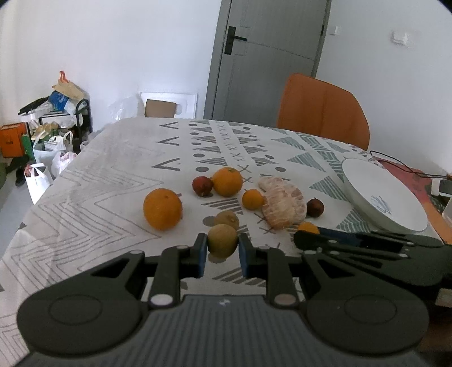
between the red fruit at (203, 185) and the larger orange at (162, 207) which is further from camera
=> red fruit
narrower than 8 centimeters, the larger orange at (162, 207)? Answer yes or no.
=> Yes
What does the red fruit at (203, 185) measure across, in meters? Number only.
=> 0.026
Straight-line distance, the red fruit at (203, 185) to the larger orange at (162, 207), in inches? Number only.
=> 2.8
